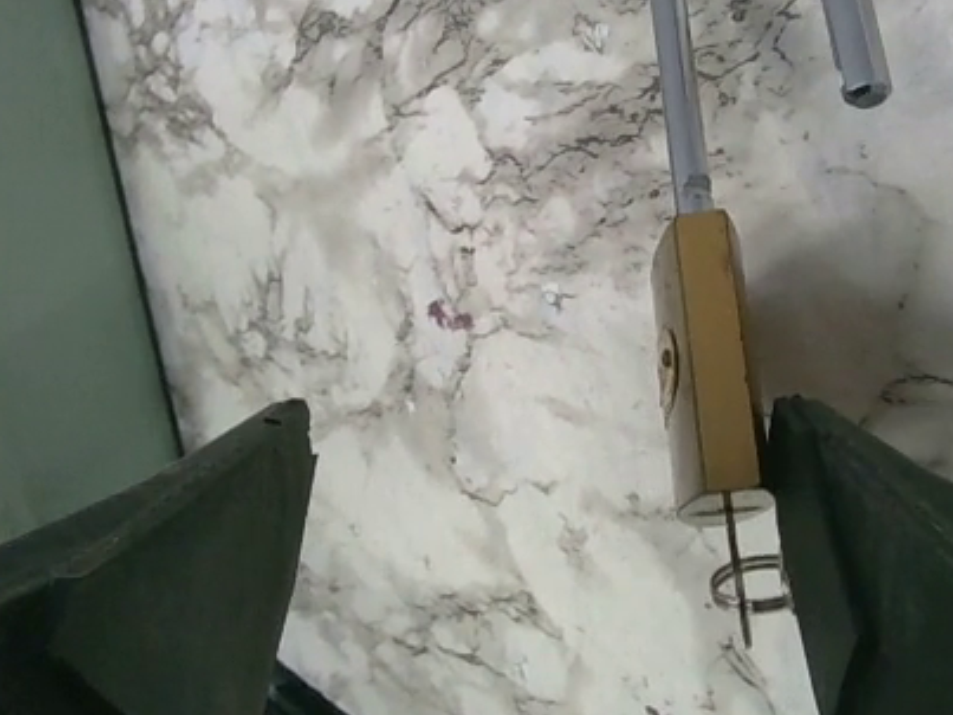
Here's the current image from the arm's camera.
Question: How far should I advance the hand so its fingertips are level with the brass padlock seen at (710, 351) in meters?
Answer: The axial distance from the jaws to the brass padlock seen at (710, 351) is 0.006 m.

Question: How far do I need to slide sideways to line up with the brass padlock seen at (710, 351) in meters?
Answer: With respect to the gripper tips, the lateral displacement of the brass padlock seen at (710, 351) is 0.026 m right.

